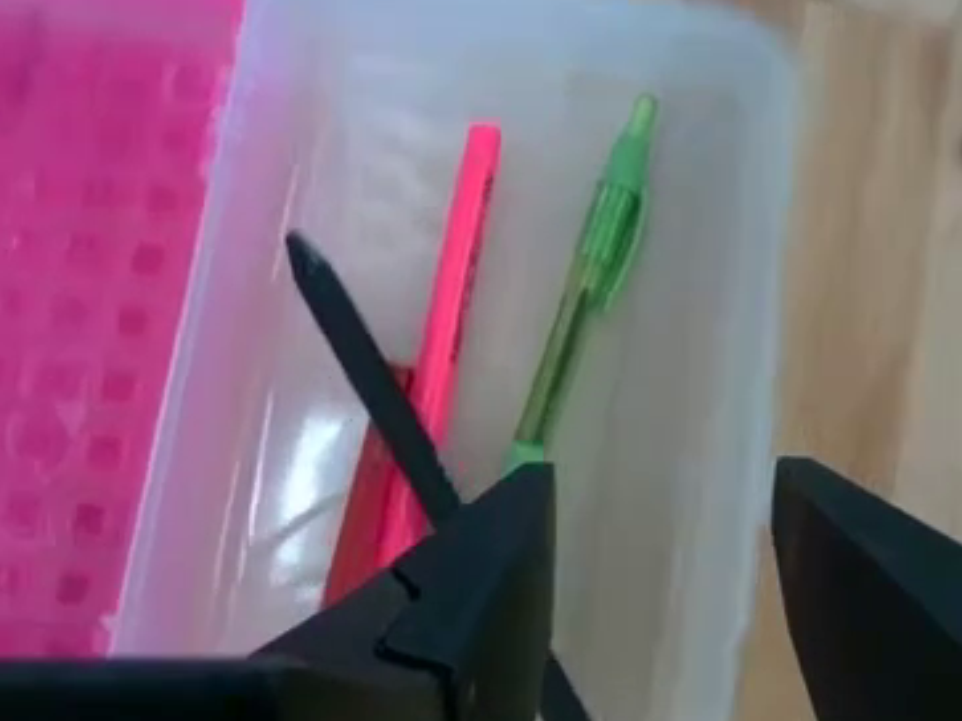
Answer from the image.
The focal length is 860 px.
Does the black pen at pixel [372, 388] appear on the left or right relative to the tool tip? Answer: Going by the photo, left.
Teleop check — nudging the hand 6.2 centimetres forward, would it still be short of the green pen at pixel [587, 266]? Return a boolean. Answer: True
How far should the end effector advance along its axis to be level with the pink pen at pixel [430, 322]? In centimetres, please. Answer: 11.0 centimetres from the fingertips.
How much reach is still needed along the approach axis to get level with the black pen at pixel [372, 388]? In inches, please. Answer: The black pen at pixel [372, 388] is 3.9 inches ahead.
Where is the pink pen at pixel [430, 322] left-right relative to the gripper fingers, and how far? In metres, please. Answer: Best guess: 0.051 metres left.
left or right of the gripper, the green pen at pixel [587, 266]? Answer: I'm going with left.
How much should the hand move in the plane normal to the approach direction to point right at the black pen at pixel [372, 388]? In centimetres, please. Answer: The sideways and vertical offset from the gripper's axis to the black pen at pixel [372, 388] is 6.5 centimetres left and 2.5 centimetres down.
